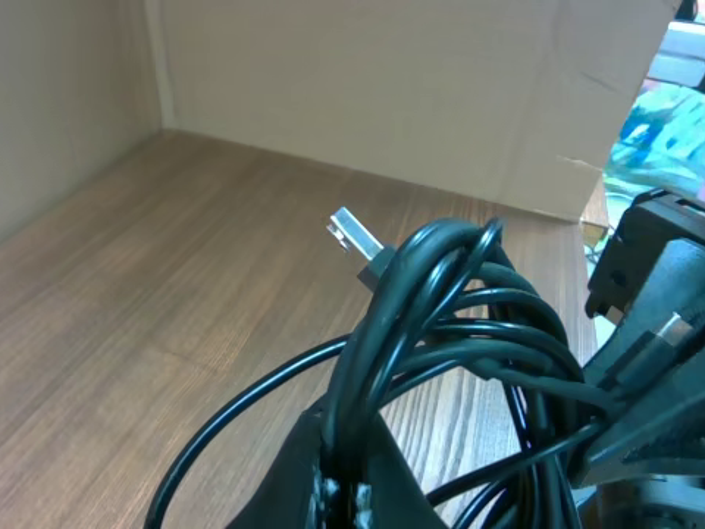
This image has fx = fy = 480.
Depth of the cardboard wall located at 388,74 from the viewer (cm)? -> Its depth is about 75.6 centimeters.
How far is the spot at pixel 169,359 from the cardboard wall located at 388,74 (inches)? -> approx 21.1 inches
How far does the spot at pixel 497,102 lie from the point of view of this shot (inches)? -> About 28.8 inches from the camera.
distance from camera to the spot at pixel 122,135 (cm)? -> Depth: 83.3 centimeters.
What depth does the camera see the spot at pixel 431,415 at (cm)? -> Looks like 50.0 centimeters.
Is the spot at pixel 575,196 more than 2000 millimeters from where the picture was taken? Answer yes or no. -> no
